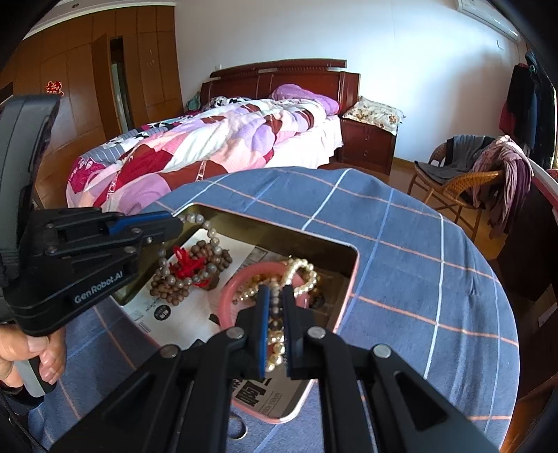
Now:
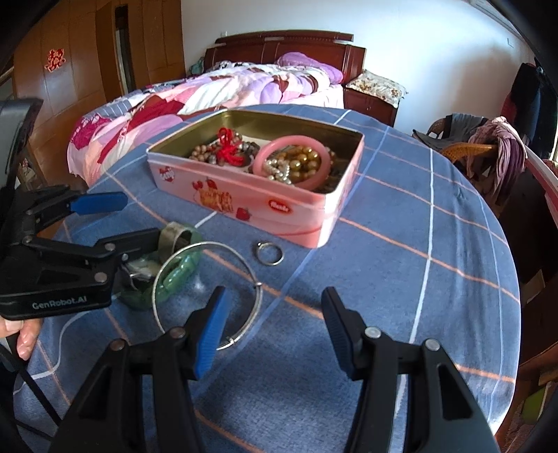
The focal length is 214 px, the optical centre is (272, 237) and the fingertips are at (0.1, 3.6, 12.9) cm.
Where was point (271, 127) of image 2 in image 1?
[247, 223]
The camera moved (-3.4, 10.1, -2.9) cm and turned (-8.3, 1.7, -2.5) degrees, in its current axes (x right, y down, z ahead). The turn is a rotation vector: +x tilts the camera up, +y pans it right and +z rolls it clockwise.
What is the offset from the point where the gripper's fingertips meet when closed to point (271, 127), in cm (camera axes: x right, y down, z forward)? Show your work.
In image 1: (247, 223)
Lens distortion: too large to triangulate
Depth by eye ≈ 25.7 cm
Right of the camera ≈ -0.1 cm
Down from the camera ≈ -14.7 cm
Offset = (right, down, depth) - fingertips = (-0.1, -14.7, 25.7) - (0.1, 3.6, 12.9) = (-0.2, -18.3, 12.8) cm
Between the fingers? no
